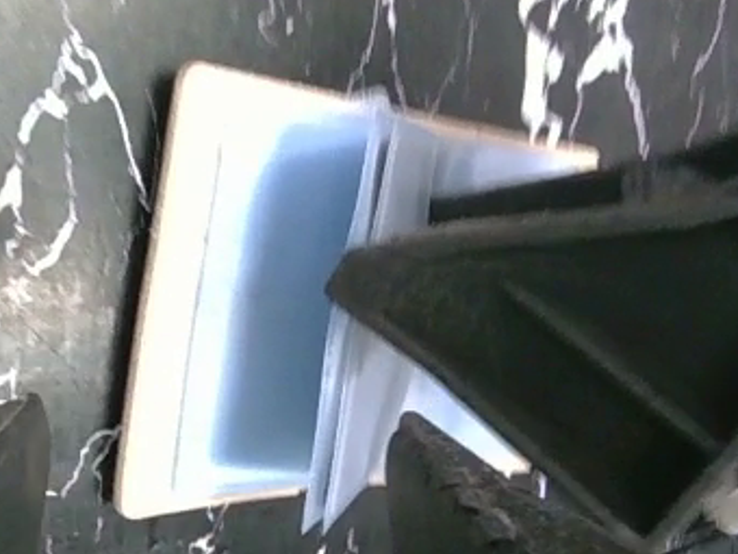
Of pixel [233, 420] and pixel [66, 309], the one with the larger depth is pixel [233, 420].
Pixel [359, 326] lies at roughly 8.3 inches from the camera.
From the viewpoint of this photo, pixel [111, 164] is 7.9 inches away.
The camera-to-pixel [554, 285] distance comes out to 7.2 inches.
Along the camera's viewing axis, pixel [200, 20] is 8.2 inches out.
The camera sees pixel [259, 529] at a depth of 9.9 inches.
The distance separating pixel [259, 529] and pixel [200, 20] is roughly 5.2 inches.
